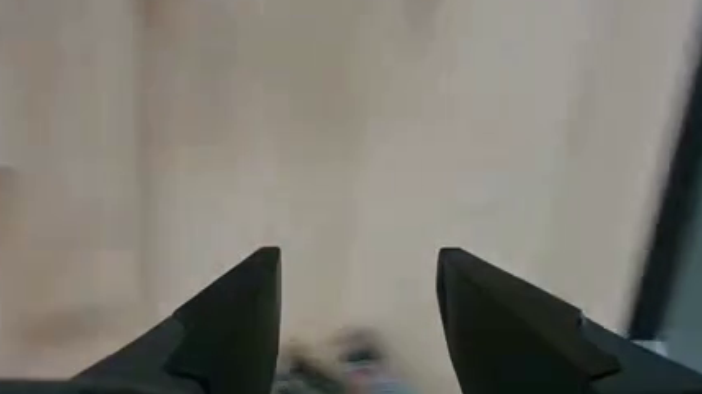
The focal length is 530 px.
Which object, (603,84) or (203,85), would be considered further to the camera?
(603,84)

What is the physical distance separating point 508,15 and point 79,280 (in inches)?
7.80

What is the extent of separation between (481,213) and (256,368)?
0.17 metres

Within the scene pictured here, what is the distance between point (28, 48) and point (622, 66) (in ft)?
0.76

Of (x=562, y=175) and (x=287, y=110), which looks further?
(x=562, y=175)

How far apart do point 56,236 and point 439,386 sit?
0.18 m

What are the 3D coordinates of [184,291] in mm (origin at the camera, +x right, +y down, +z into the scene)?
(-68, 39, 213)

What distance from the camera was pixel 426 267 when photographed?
0.23 metres

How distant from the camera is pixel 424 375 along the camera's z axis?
0.821ft

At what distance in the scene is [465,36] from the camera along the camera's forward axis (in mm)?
209

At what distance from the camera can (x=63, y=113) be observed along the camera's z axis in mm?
184

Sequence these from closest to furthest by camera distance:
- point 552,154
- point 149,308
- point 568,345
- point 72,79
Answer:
point 568,345
point 72,79
point 149,308
point 552,154

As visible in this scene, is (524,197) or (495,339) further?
(524,197)

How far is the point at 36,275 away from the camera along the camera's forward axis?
0.649 feet

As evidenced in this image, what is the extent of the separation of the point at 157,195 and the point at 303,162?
5.8 centimetres

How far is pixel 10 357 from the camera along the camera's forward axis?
204mm

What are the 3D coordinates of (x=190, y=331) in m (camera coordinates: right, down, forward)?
(-0.021, 0.017, 0.068)

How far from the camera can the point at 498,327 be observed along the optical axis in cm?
8.1

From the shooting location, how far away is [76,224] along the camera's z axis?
19.6 cm

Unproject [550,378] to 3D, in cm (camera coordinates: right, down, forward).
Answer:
(2.5, 2.3, 6.8)

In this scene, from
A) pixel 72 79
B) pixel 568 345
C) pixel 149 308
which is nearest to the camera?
pixel 568 345

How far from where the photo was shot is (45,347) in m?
0.21

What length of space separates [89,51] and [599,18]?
0.652 feet
